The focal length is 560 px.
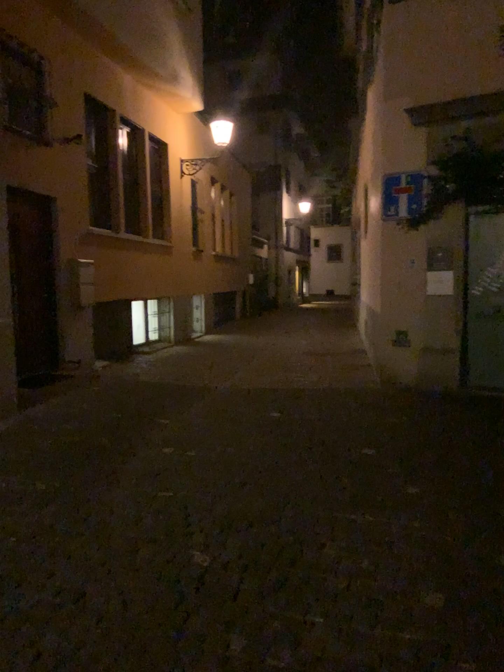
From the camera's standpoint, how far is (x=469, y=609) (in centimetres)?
250

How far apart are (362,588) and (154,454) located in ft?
7.69

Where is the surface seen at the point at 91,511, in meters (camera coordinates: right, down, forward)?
(-1.00, 1.16, 3.52)

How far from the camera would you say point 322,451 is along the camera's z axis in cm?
455

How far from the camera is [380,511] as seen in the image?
345 centimetres

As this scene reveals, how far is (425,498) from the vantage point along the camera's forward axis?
142 inches

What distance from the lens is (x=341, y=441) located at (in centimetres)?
478

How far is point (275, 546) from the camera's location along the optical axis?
10.1 feet

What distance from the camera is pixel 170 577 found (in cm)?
280

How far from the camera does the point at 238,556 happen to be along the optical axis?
9.78ft

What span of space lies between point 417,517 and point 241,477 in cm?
127

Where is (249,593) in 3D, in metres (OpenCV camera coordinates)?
(-0.01, 1.26, 2.66)

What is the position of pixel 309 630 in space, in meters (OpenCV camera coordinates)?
(0.25, 1.30, 2.40)

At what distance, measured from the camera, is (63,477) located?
160 inches

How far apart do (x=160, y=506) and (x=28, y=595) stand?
3.54ft
